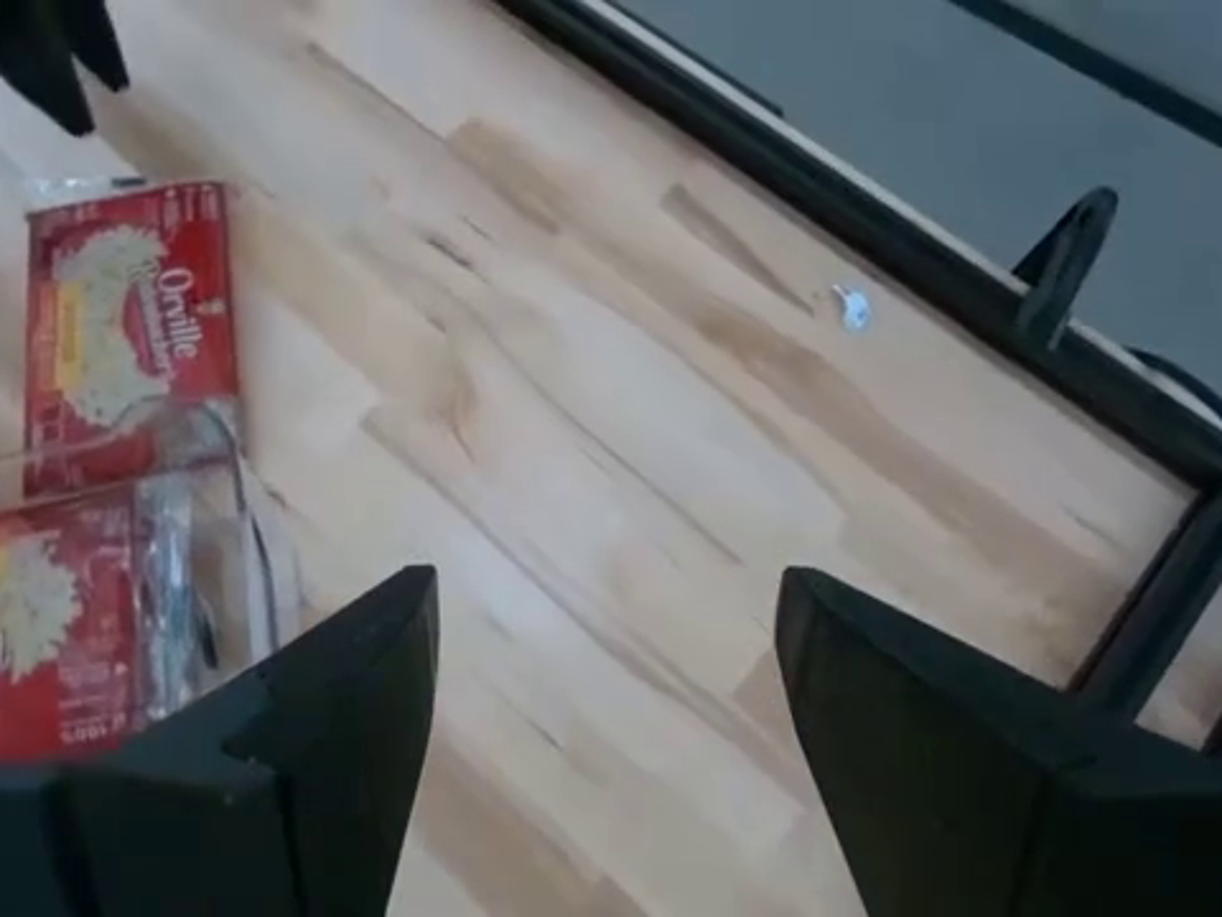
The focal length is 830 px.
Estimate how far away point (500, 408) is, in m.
0.413
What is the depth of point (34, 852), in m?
0.034
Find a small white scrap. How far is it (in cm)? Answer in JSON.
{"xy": [859, 309], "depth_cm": 42.8}
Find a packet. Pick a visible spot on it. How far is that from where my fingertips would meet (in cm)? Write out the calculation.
Where the fingertips would meet: at (620, 603), depth ≈ 10.9 cm
Packet: at (128, 250), depth ≈ 43.8 cm
Ahead = object depth - fingertip depth = 43.8 - 10.9 = 32.9 cm
Right of the fingertips ≈ -23.0 cm
Down from the fingertips ≈ -13.1 cm
Straight-line distance = √(ahead² + right² + down²) = √(32.9² + (-23.0)² + (-13.1)²) = 42.2 cm
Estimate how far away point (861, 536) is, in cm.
39.1
